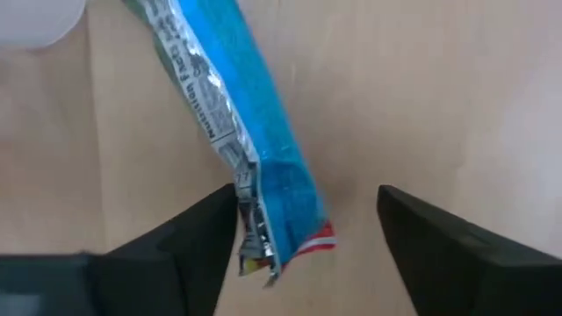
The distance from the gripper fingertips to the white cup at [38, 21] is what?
That's about 11.8 centimetres.
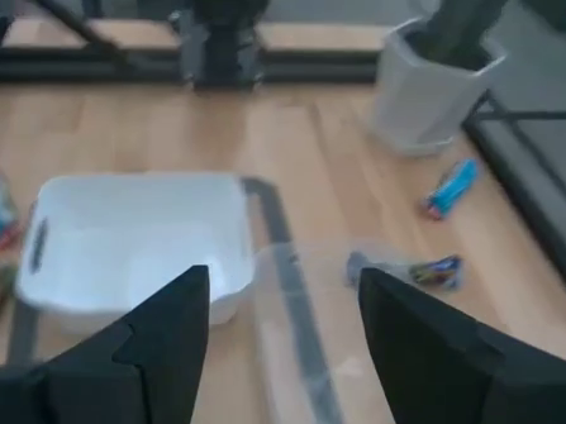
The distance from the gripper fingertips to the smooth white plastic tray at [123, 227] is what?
That's about 38.0 centimetres.
